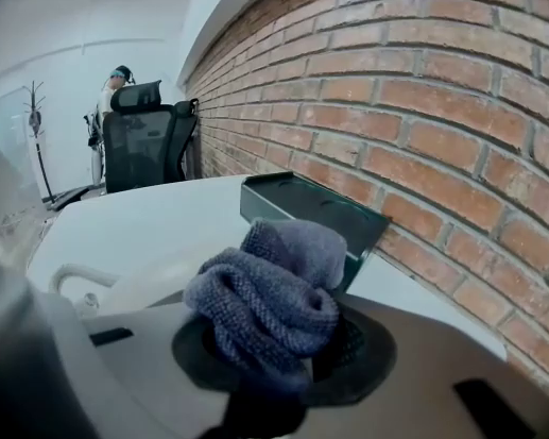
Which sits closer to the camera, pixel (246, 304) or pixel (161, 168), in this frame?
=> Pixel (246, 304).
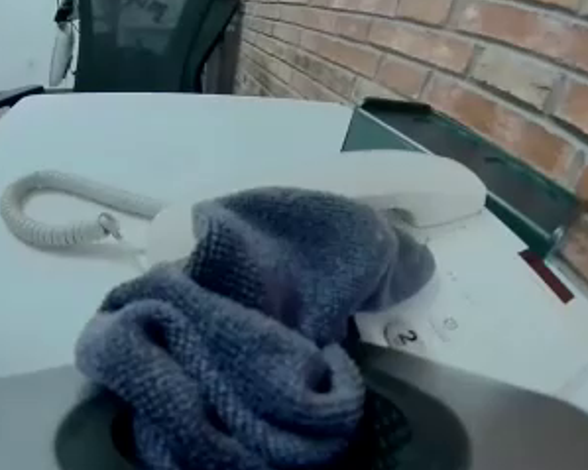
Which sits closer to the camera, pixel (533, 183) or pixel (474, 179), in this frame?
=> Pixel (474, 179).
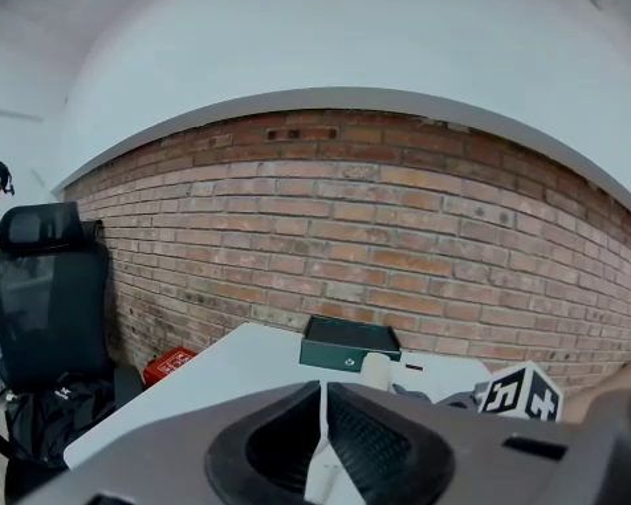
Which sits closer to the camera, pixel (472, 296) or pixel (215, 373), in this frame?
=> Pixel (215, 373).
